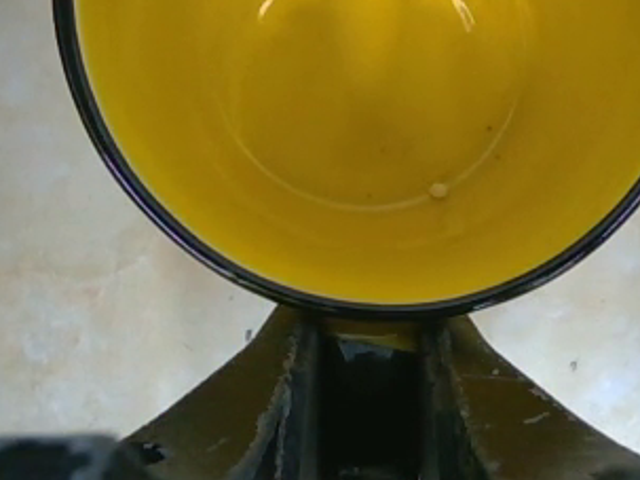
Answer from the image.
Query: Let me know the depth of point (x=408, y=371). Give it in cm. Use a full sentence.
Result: Point (x=408, y=371) sits 12.2 cm from the camera.
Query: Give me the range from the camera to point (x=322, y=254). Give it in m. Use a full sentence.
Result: The estimated depth of point (x=322, y=254) from the camera is 0.127 m.
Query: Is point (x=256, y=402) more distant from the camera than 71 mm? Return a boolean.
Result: True
